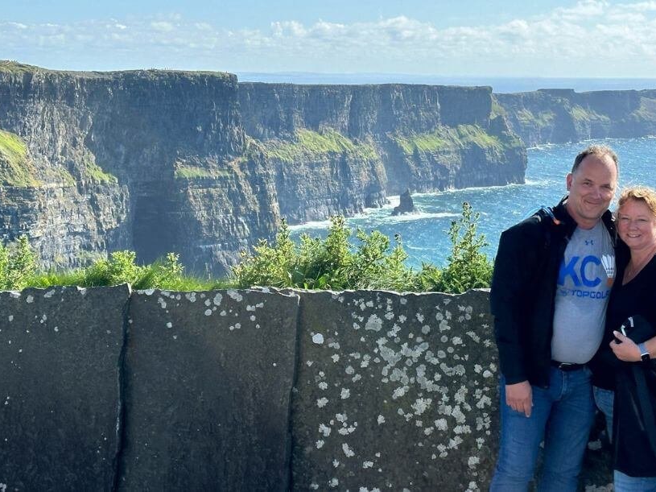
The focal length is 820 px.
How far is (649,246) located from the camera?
4.49 m

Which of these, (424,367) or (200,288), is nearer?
(424,367)

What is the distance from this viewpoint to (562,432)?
4.63 m

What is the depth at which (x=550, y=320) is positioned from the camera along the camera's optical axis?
4.46m

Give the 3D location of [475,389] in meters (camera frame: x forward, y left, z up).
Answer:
(4.95, -0.89, -0.87)

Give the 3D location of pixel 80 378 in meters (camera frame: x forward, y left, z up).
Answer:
(5.14, 1.51, -0.81)

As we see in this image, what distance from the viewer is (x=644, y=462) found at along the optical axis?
13.9 ft

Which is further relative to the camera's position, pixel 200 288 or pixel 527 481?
pixel 200 288

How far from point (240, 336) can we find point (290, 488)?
975 millimetres

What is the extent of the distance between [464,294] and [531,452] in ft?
3.34

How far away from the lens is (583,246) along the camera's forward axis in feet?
15.1

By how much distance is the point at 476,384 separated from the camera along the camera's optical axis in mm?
4957

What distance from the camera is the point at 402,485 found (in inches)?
196

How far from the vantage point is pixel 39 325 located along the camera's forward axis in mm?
5158

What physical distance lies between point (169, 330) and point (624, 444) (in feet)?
8.95

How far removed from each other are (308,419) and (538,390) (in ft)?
4.62

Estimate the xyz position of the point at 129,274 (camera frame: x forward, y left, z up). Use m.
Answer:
(6.07, 1.44, -0.21)

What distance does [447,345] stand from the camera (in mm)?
4974

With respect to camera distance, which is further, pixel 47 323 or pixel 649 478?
pixel 47 323

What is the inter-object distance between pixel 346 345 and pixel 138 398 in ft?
4.33

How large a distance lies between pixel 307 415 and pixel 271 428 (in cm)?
23
